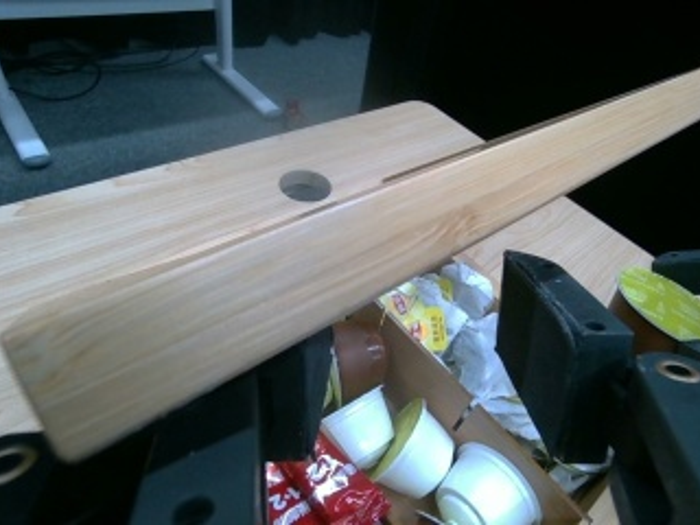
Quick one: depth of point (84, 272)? Roughly 0.35 metres from the viewpoint.
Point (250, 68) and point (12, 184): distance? Just about 1.05 metres.
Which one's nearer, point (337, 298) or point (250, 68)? Point (337, 298) is closer.
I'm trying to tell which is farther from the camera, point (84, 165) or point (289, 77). Point (289, 77) is further.
